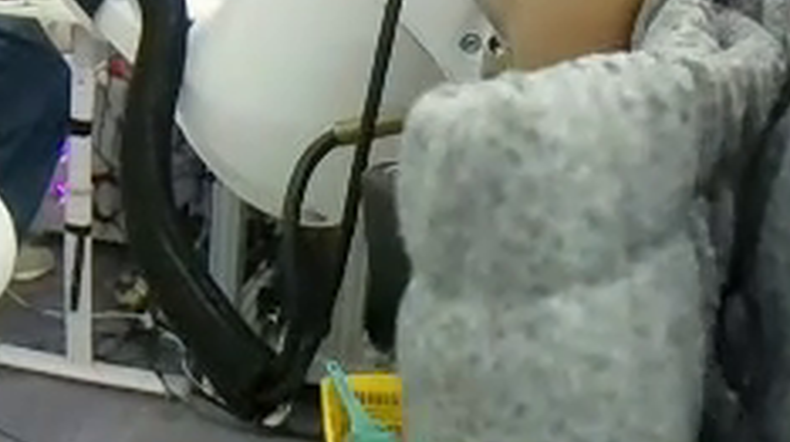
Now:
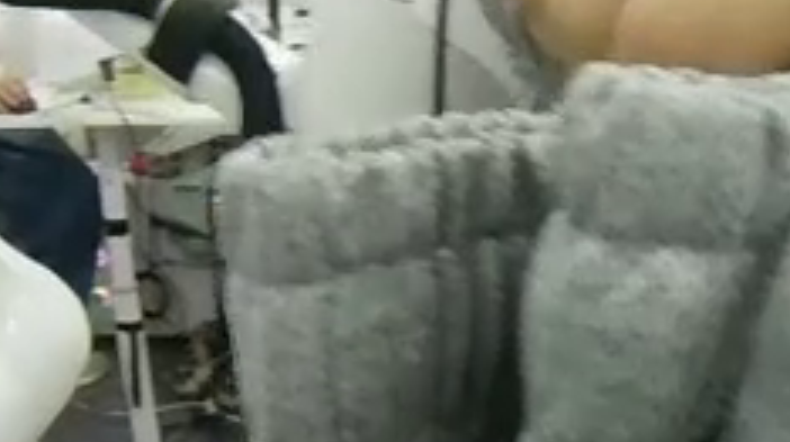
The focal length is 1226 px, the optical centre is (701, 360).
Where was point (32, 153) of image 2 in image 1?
[11, 40]
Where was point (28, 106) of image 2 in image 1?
out of view
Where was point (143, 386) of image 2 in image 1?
[83, 290]
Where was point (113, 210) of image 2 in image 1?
[79, 110]
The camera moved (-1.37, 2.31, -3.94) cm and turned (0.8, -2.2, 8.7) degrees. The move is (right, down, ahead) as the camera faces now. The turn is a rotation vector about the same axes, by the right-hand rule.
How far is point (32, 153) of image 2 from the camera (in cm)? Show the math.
In image 1: (11, 40)
Lens distortion: too large to triangulate
Depth by eye ≈ 247.1 cm
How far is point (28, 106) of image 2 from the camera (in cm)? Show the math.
In image 1: out of view, so can't triangulate
Depth by eye ≈ 210.1 cm
